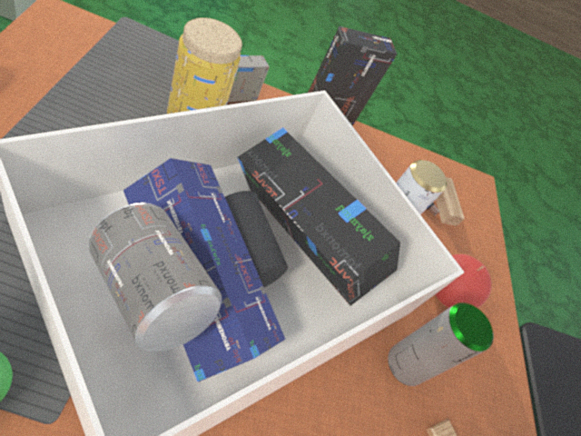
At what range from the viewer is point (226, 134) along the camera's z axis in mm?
584

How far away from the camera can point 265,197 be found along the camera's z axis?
0.576 metres

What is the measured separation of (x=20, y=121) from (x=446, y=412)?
0.638 m

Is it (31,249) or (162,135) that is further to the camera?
(162,135)

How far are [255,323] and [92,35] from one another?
547 millimetres

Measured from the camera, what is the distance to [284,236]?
0.612 m

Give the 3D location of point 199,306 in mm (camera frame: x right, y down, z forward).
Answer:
(-72, 70, 360)

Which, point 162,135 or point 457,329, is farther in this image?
point 162,135

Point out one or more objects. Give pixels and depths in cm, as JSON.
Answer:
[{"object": "can", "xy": [153, 277], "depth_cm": 34.6}, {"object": "box", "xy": [353, 69], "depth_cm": 64.6}]

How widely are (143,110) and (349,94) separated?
30.3 cm

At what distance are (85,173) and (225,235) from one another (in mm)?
179

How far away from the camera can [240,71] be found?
26.89 inches

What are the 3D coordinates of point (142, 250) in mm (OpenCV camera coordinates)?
(-117, 25, 361)

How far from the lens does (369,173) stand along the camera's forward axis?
23.44 inches

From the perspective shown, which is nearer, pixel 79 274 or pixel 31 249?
pixel 31 249

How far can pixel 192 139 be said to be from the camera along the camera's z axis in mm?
555

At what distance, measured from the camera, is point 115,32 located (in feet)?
2.397

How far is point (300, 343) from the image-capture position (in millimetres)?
532
